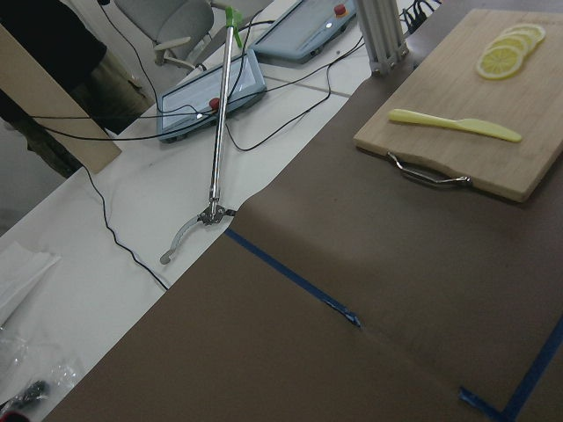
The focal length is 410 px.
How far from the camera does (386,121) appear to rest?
57.8 cm

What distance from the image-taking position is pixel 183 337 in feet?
1.68

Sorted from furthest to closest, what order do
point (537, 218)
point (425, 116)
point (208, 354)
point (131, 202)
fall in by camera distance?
point (131, 202), point (425, 116), point (208, 354), point (537, 218)

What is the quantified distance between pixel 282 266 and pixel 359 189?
0.470 ft

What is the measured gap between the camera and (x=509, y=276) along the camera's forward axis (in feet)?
1.35

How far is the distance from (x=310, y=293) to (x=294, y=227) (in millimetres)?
99

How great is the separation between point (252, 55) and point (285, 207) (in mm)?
504

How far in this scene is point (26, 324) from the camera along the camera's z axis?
0.75 meters

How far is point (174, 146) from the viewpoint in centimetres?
92.2

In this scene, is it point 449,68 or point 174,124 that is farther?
point 174,124

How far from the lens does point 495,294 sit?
40.7 cm

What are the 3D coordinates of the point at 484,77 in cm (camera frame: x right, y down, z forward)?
(26.9, -18.0, 54.2)

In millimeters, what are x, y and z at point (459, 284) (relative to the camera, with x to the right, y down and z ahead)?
(185, 74, 426)

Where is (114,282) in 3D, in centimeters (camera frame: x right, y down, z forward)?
(-30.7, 12.8, 75.2)

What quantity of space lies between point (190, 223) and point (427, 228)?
0.42m

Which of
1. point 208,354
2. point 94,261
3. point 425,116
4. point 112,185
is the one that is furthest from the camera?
point 112,185

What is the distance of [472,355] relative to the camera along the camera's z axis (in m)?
0.39

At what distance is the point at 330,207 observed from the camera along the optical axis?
1.772ft

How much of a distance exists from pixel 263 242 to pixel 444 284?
0.23 meters

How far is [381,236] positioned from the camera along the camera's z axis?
0.49 m

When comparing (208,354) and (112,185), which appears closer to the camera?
(208,354)

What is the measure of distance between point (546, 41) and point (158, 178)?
71.9 cm

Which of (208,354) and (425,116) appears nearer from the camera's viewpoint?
(208,354)
